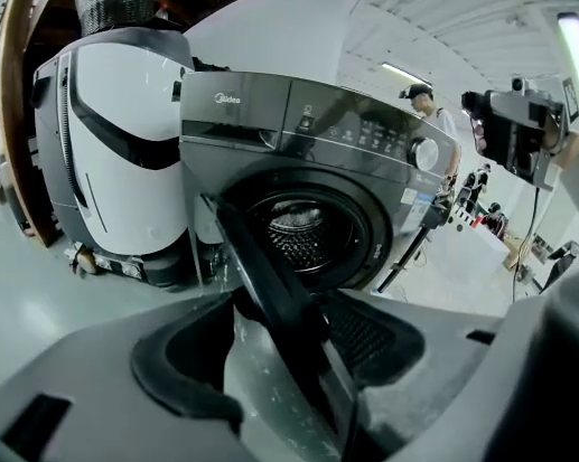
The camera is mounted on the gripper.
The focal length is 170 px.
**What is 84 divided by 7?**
12

**How far off is the spot at <366, 173> from whoever took this picture?**
299 millimetres

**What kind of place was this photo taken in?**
It was taken indoors, in a bright room with white walls, a pale floor and ceiling lights.

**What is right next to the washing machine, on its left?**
A large white and black machine, which looks like part of a robot, is to the left of the washing machine.

**how far away is the dark front-loading washing machine near <306, 141> from the camera in this shot**
266 millimetres

**What's the distance to the spot at <202, 161> from the camera position?**
291 millimetres

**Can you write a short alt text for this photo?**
A wide-angle view from a gripper facing a dark washing machine in a bright indoor room.

